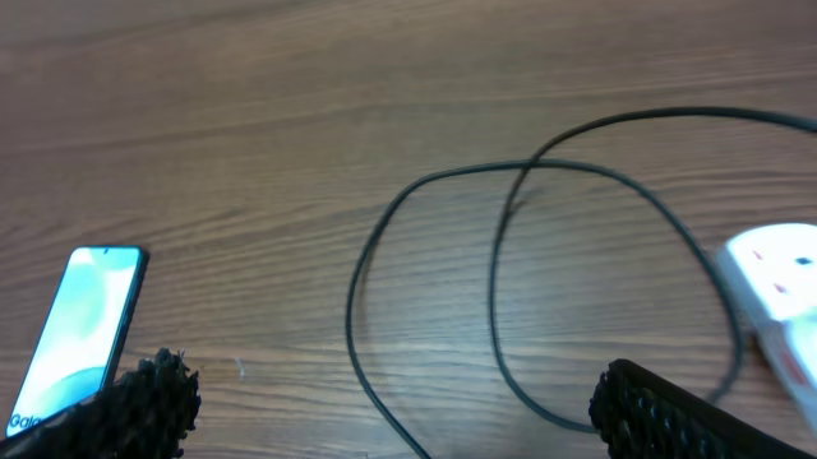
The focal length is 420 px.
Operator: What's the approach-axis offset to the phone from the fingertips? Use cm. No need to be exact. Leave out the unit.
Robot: 18
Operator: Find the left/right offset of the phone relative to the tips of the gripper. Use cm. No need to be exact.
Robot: left 27
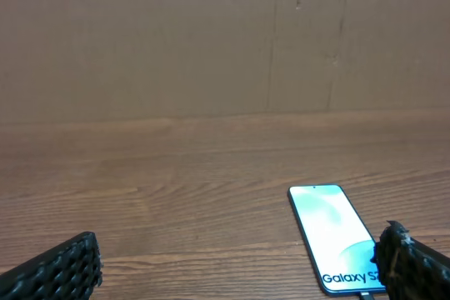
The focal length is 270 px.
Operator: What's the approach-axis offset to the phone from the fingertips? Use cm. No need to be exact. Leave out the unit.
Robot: 16
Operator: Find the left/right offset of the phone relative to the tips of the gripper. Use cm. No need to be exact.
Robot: right 12
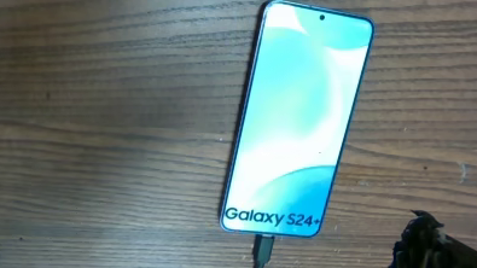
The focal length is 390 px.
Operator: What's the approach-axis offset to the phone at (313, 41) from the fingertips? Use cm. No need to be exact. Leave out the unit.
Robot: 17
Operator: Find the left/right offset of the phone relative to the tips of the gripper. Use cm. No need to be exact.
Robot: right 8
